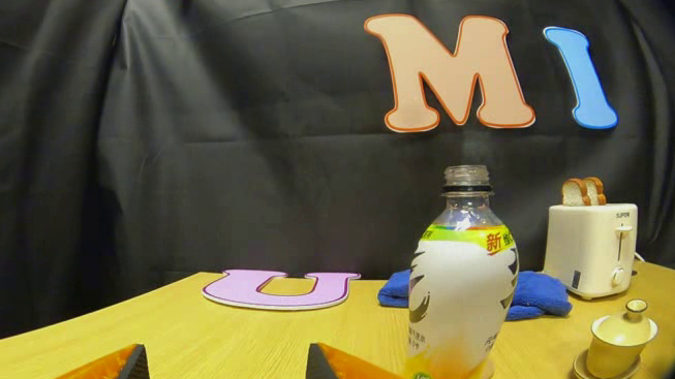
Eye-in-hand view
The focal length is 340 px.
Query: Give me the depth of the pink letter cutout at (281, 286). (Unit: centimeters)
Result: Around 62.4 centimeters.
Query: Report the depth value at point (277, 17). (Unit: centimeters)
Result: About 68.1 centimeters from the camera.
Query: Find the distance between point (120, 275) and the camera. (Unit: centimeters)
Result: 68.7 centimeters.
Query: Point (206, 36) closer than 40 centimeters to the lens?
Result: No
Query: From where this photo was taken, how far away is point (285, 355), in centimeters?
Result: 34.2 centimeters, roughly.
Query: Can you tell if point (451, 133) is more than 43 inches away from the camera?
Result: No
